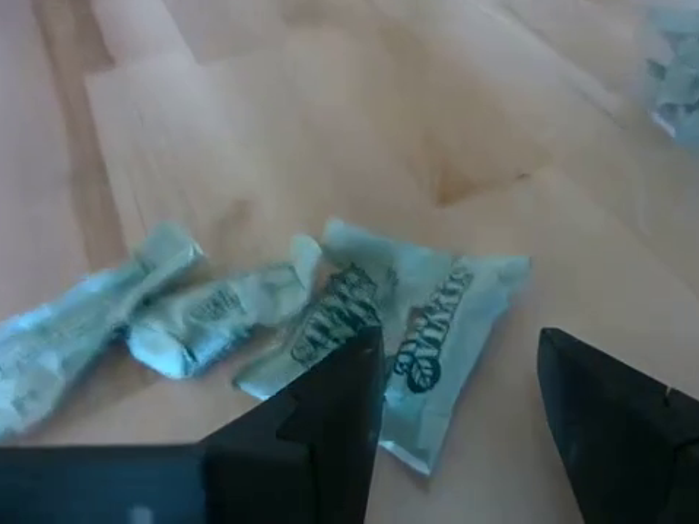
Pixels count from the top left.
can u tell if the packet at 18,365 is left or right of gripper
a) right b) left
b) left
